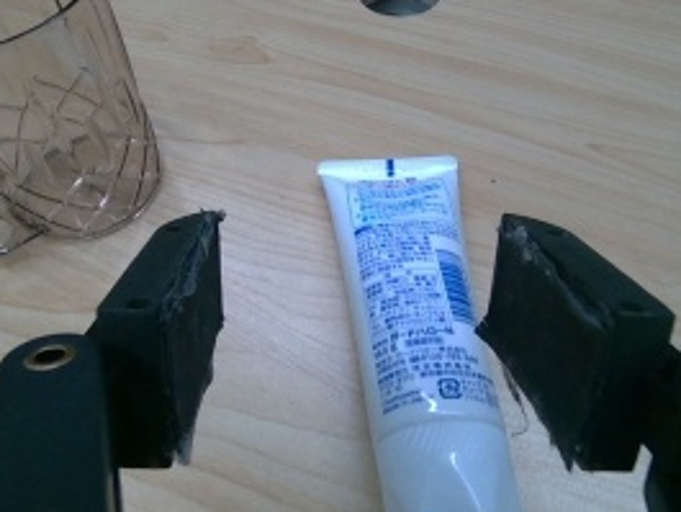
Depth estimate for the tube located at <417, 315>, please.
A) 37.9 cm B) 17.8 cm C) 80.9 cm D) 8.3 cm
B)

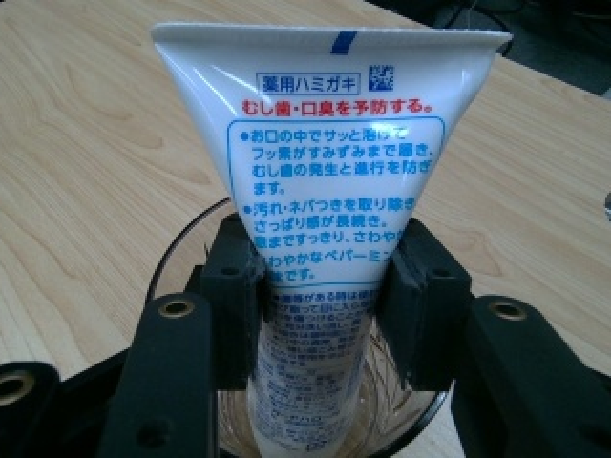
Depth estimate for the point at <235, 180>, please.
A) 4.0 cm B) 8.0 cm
B)

